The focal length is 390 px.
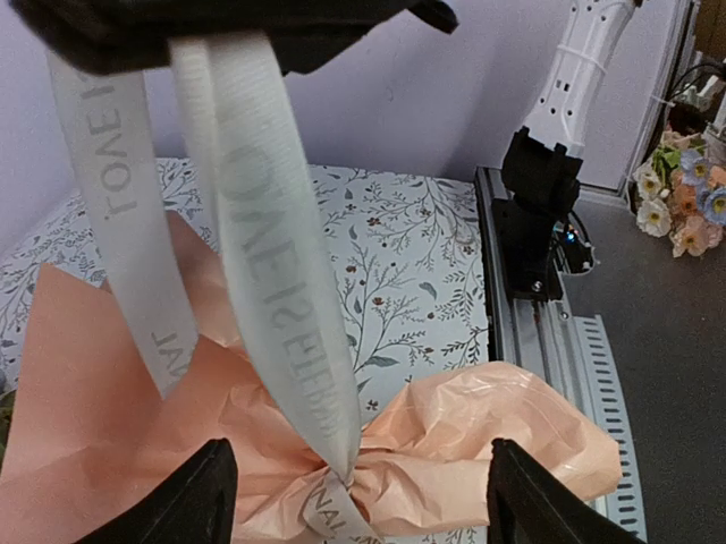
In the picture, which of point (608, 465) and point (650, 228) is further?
point (650, 228)

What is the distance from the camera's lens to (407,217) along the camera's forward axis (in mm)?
519

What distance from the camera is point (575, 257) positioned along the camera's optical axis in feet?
1.497

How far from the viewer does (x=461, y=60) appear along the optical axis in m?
0.530

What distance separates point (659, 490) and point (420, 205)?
45.7 centimetres

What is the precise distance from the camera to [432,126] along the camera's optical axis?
61.0cm

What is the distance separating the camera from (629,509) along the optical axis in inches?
8.70

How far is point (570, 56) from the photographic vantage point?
313 mm

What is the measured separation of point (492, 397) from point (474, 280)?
0.750ft

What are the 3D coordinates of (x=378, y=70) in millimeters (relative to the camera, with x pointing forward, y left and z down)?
(562, -30, -312)

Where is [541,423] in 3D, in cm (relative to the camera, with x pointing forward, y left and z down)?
(19.4, -10.5, 9.0)

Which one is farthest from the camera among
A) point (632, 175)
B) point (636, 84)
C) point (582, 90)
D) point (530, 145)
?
point (632, 175)

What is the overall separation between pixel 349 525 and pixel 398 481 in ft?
0.113

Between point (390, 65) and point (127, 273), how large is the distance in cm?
56.6

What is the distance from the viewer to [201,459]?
0.257ft

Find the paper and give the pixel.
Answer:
(102, 385)

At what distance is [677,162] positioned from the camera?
0.499m

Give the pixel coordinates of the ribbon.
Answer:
(272,261)

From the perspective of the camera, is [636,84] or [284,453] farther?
[636,84]
